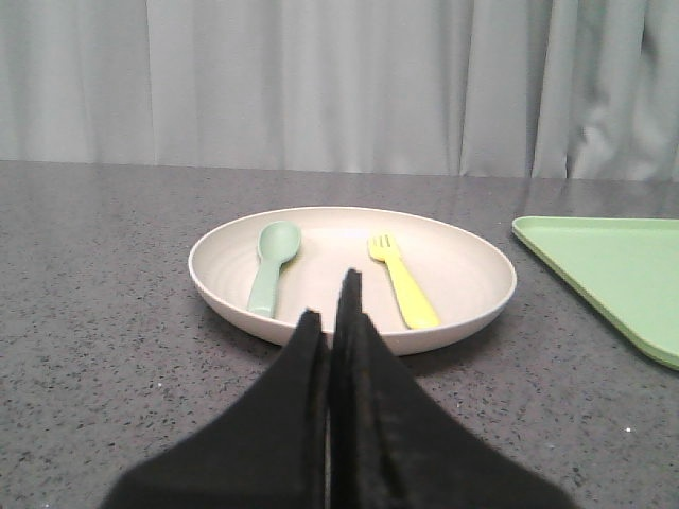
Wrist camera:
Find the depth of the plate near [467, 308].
13.9 inches.
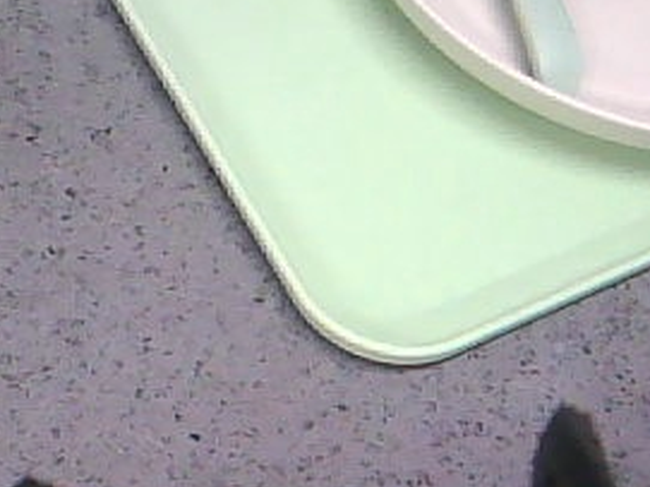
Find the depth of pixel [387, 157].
14.6 inches.
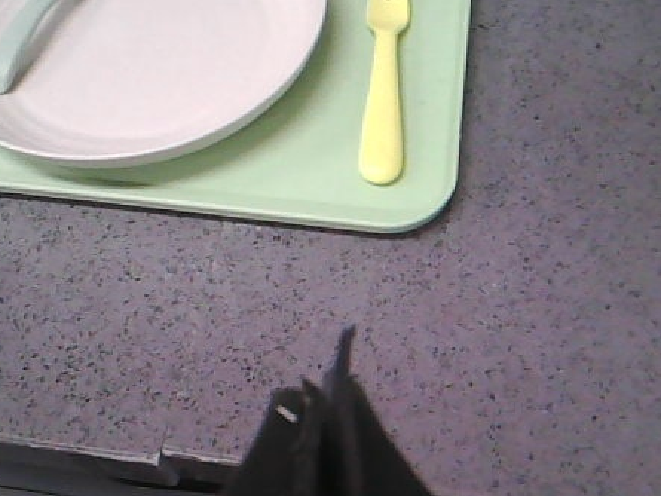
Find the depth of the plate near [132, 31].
17.1 inches.
